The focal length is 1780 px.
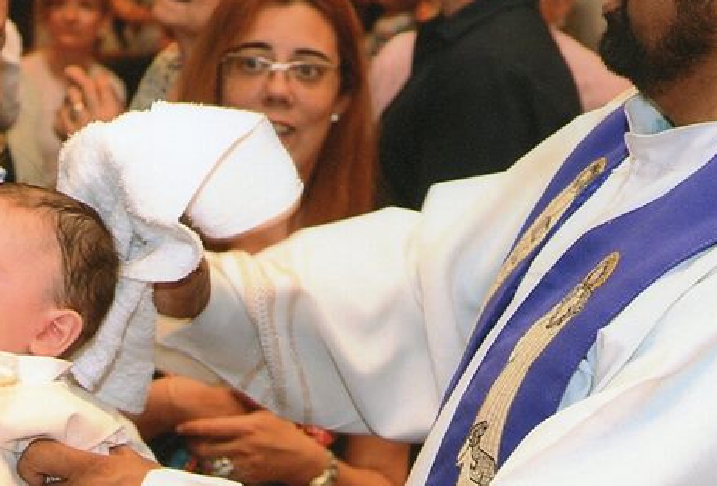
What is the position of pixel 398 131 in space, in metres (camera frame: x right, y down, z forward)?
(0.10, -0.27, 4.42)

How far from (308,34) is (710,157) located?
1551 millimetres

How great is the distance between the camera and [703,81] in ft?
8.56

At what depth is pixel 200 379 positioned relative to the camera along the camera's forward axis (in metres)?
3.64

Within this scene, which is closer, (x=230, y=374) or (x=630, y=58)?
(x=630, y=58)

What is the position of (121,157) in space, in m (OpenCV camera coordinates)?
(-0.33, -0.12, 2.49)

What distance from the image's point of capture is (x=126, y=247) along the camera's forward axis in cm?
260

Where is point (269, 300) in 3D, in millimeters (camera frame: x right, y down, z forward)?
(-153, 98, 3055)

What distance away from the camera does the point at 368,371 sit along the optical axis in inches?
120

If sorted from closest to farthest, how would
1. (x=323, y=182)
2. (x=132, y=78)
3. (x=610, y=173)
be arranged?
(x=610, y=173)
(x=323, y=182)
(x=132, y=78)

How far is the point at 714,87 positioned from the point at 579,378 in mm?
474

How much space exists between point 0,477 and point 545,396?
2.45 feet

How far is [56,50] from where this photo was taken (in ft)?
17.6

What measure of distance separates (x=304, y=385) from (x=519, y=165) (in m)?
0.53

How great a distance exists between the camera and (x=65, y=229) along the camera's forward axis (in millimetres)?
2482

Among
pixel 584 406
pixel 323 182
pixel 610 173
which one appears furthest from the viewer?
pixel 323 182

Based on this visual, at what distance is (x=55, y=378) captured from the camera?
2.38 m

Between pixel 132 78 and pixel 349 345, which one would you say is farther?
pixel 132 78

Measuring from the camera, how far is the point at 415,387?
3.08 metres

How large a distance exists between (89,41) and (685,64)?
3104 mm

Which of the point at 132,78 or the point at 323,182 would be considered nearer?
the point at 323,182

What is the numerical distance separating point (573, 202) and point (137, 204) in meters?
0.72

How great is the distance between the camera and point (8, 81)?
13.1 ft
